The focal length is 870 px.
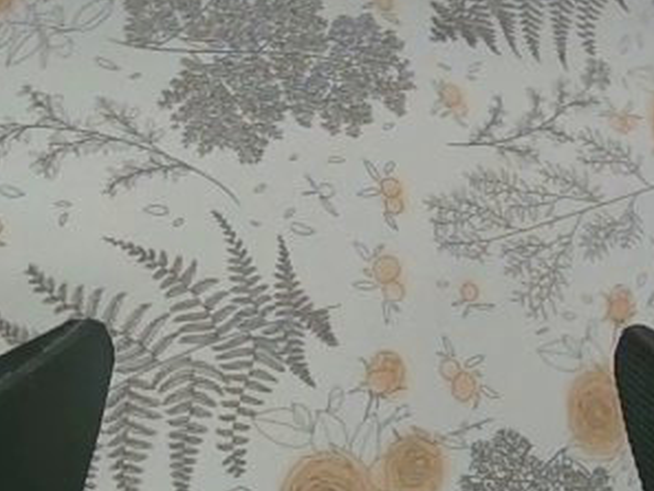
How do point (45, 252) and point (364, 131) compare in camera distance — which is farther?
point (364, 131)

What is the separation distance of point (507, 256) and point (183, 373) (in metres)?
0.162

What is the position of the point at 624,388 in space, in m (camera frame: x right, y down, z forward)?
(0.050, 0.024, 0.143)

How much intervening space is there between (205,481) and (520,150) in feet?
0.703

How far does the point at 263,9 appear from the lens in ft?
1.202

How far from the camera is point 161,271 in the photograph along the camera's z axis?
32.2 centimetres

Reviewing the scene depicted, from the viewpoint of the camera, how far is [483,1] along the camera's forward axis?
424mm

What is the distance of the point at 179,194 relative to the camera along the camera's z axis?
1.090ft

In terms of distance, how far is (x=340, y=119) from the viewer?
1.219 ft

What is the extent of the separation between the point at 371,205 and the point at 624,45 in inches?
7.72

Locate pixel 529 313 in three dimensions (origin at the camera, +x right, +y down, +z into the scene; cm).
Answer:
(9.3, 3.1, 39.4)

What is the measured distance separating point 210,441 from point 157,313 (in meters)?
0.050

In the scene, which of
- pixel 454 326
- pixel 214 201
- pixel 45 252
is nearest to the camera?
pixel 45 252

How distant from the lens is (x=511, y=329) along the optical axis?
38.7cm

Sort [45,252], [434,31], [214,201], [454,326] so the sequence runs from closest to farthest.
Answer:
1. [45,252]
2. [214,201]
3. [454,326]
4. [434,31]

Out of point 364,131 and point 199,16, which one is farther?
point 364,131

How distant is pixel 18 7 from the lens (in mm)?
321

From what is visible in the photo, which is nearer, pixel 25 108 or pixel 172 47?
pixel 25 108

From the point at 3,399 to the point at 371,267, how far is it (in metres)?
0.258

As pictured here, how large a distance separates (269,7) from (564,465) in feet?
0.787

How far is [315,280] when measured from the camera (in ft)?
1.146

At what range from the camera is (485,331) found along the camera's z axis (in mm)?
381

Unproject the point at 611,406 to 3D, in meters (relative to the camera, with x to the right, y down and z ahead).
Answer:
(0.135, 0.076, 0.404)
